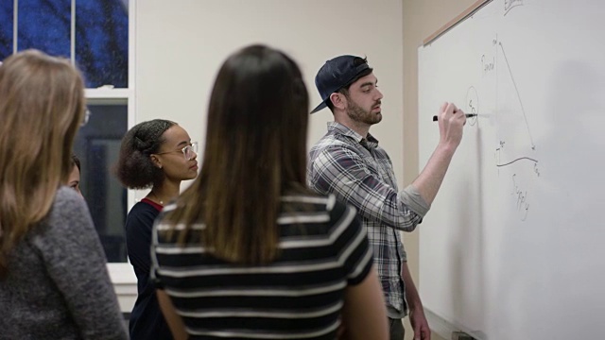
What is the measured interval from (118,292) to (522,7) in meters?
2.50

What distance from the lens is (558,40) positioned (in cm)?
152

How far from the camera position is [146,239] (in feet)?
5.69

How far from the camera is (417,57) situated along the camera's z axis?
3.01m

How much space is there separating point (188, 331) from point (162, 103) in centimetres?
248

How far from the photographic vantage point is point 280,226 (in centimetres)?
99

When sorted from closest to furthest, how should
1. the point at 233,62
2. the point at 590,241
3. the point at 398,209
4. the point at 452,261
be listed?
the point at 233,62 → the point at 590,241 → the point at 398,209 → the point at 452,261

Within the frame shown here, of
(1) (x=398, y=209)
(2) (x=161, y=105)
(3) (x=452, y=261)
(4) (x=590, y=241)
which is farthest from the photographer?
(2) (x=161, y=105)

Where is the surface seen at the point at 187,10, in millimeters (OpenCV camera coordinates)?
(-620, -860, 3434)

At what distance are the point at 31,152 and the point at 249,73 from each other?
1.29 ft

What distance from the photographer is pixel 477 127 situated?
2043 mm

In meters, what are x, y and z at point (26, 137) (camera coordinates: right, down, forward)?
(-0.46, -0.05, 1.07)

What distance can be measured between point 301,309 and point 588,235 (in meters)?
0.74

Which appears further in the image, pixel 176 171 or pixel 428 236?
pixel 428 236

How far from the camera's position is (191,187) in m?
1.06

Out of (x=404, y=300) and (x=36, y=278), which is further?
(x=404, y=300)

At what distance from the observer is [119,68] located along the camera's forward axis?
3.62 meters

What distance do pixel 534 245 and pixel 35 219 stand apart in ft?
3.93

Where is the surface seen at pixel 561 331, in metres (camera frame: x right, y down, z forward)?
(0.61, 0.38, 1.50)

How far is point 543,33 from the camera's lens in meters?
1.60

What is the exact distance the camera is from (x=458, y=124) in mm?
2023

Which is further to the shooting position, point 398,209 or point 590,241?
point 398,209

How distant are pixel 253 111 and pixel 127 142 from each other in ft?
3.67
